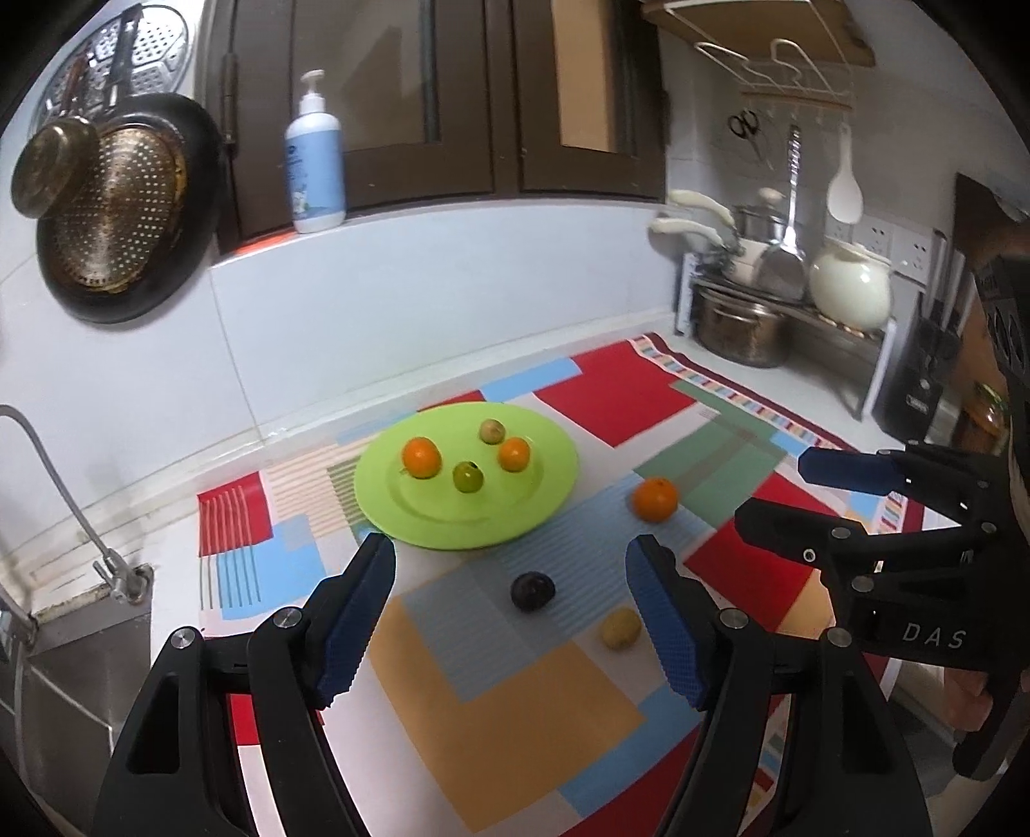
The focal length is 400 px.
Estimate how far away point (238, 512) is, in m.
0.339
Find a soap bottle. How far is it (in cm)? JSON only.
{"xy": [313, 134], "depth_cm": 26.7}
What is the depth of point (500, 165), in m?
0.452
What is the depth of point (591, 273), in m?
0.549
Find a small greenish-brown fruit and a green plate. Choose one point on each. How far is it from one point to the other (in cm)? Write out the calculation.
Small greenish-brown fruit: at (620, 629), depth: about 22.7 cm
Green plate: at (423, 512), depth: about 34.4 cm
Gap across the image: about 15.9 cm
Depth gap = 34.4 - 22.7 = 11.7 cm
Total distance = sqrt(gap across the image^2 + depth gap^2) = sqrt(15.9^2 + 11.7^2) = 19.7 cm
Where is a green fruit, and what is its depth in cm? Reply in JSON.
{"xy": [467, 475], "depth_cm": 35.5}
